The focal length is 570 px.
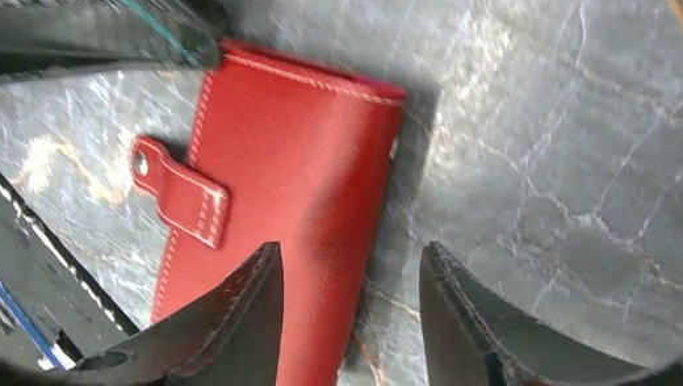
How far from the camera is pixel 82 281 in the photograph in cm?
28.3

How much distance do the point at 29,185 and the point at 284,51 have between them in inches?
7.23

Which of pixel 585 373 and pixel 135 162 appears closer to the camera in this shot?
pixel 585 373

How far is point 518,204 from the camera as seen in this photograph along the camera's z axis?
0.150m

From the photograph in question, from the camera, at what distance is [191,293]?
0.197 metres

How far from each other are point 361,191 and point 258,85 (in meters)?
0.045

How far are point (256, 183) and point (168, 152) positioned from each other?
48mm

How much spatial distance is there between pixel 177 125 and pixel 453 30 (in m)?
0.118

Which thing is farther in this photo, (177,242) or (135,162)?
(135,162)

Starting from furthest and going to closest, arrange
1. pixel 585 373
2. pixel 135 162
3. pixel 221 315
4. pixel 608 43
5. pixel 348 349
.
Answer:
pixel 135 162
pixel 348 349
pixel 608 43
pixel 221 315
pixel 585 373

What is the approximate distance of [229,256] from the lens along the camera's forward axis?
18.5 cm

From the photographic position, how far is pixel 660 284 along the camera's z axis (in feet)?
0.438

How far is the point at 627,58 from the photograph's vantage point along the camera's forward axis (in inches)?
5.05

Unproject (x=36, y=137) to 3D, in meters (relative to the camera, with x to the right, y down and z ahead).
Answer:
(-0.150, -0.028, 0.282)

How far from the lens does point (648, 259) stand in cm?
13.4

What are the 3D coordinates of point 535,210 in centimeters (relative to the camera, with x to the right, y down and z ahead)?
(5.1, 0.5, 14.7)

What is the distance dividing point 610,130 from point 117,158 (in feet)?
0.644

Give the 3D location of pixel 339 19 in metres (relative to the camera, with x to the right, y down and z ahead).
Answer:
(-0.001, -0.052, 0.170)

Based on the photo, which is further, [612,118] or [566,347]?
[612,118]

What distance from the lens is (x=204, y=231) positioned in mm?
188

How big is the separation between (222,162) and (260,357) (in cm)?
9.0

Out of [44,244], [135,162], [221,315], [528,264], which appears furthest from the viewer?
[44,244]

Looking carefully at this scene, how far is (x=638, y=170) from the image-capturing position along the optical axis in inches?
5.18
